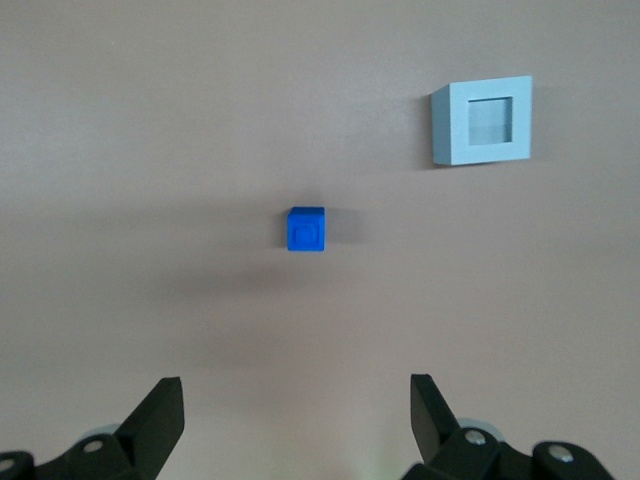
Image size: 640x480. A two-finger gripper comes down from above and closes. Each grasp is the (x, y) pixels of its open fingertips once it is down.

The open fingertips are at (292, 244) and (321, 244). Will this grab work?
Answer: No

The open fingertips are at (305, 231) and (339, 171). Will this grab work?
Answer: No

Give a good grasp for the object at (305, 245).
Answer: [[281, 229], [332, 229]]

